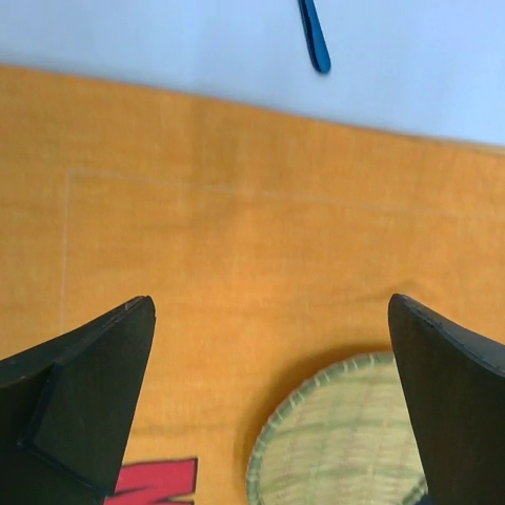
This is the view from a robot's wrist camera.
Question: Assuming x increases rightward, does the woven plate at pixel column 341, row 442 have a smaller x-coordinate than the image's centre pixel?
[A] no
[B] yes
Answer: A

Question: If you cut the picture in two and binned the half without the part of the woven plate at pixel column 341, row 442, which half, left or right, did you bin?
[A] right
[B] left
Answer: B

